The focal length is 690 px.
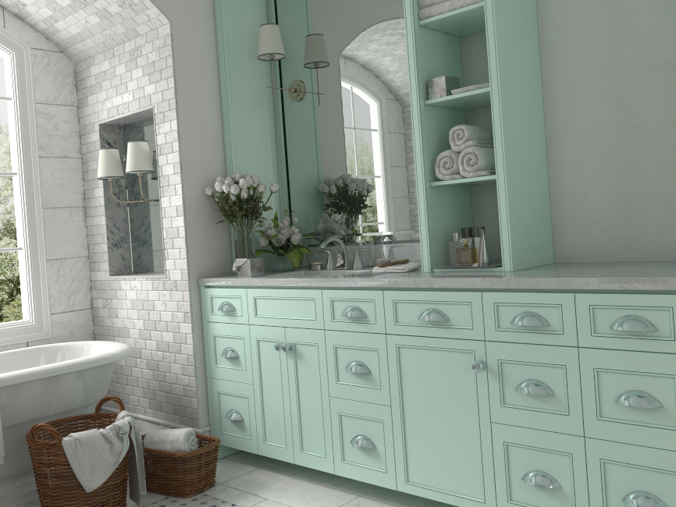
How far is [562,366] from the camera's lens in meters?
2.79

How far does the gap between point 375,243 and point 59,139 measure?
2.45 metres

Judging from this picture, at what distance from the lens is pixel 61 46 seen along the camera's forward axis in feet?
16.0

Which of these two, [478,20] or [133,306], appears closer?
[478,20]

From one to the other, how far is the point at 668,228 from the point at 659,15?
0.96 metres

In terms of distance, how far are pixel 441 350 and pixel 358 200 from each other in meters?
1.45

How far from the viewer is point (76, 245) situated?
4990 millimetres

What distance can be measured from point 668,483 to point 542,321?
72cm

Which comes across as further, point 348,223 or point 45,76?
point 45,76

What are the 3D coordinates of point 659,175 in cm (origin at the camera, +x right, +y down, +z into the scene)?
(145, -35, 318)

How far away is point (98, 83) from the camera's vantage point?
4.80 metres

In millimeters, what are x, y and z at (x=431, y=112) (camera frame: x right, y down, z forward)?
(479, -725, 3553)

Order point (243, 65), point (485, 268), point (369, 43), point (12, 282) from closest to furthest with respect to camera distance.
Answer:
point (485, 268)
point (369, 43)
point (243, 65)
point (12, 282)

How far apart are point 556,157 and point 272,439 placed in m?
2.19

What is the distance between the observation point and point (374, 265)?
428cm

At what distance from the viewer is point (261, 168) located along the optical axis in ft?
15.3

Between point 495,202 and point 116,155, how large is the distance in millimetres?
2579

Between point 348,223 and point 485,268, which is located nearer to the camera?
point 485,268

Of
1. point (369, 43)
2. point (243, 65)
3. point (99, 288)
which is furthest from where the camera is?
point (99, 288)

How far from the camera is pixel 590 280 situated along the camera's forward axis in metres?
2.68

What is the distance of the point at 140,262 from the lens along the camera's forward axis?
494 centimetres

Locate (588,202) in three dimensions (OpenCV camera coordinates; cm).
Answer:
(121, -25, 340)

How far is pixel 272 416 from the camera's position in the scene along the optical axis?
397 cm
